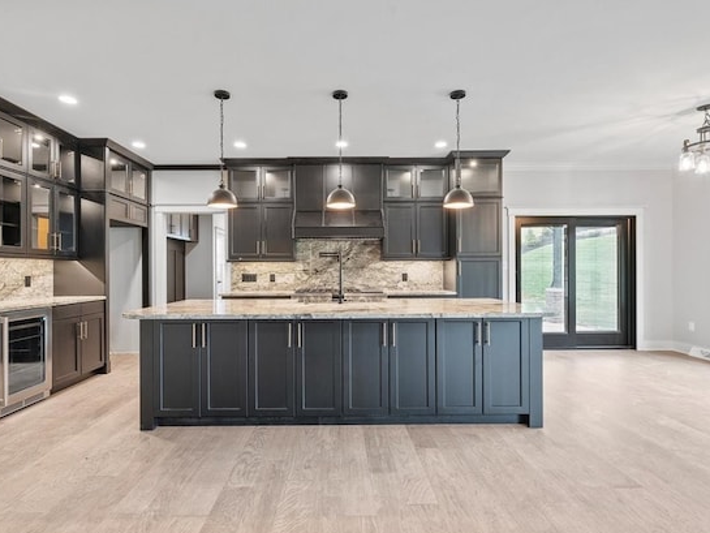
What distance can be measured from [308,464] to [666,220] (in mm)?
6318

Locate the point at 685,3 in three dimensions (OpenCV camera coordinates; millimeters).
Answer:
(1878, -1498, 2528)

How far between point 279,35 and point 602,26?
203 centimetres

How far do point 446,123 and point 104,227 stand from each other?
3.95 metres

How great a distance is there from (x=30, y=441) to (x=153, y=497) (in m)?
1.43

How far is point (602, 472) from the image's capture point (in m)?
2.57

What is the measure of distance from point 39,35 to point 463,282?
4.81 m

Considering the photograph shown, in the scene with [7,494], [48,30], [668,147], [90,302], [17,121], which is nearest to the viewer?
[7,494]

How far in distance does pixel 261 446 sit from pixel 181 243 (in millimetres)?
5682

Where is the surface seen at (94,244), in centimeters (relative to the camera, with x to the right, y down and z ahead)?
(-301, -26, 483)

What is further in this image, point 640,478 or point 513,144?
point 513,144

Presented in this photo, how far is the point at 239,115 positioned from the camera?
4155 millimetres

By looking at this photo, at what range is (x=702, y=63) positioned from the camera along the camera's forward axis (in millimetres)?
3272

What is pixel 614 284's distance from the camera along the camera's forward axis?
645 centimetres

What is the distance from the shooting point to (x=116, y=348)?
19.6 feet

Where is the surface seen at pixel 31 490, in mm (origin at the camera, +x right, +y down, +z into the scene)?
(-1764, 1222, 2263)

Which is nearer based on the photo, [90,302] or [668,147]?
[90,302]

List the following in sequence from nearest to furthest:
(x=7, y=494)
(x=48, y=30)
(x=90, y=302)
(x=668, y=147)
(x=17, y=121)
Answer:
(x=7, y=494)
(x=48, y=30)
(x=17, y=121)
(x=90, y=302)
(x=668, y=147)

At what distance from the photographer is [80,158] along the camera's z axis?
4811mm

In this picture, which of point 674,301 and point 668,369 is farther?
point 674,301

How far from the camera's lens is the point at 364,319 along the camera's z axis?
328cm

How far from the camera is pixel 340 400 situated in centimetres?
326

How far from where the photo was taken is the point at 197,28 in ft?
8.65
